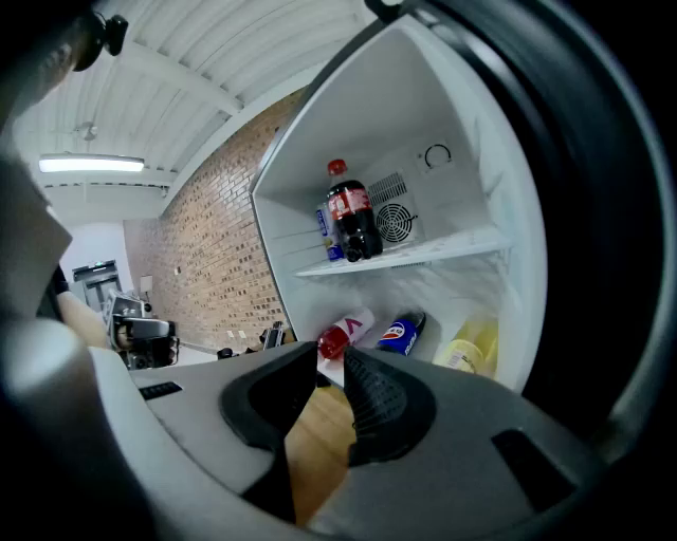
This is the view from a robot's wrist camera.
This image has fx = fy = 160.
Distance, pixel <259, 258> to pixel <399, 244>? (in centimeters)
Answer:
131.9 centimetres
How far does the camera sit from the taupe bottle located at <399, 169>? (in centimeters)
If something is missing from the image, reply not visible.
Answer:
not visible
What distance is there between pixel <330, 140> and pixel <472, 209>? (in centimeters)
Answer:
26.1 centimetres
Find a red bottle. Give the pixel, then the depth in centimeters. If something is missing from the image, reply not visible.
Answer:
<344, 333>, 34.3 centimetres
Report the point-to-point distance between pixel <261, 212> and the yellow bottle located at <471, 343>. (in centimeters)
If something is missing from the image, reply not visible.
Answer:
45.4 centimetres
